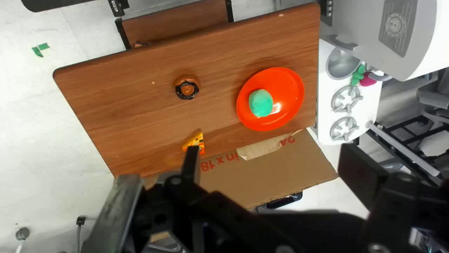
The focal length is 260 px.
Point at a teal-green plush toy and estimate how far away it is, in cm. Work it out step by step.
Position in the image: (261, 99)
Edge pixels: (259, 89), (262, 116)
Size in pixels = sqrt((262 - 259)^2 + (116 - 89)^2) = 27 px
Physical size: about 6.9 cm
Distance from the camera = focal length * physical size / size in pixels = 260 * 6.9 / 27 = 66.4 cm
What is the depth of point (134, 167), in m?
0.700
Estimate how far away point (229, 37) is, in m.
0.568
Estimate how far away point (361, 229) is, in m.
0.088
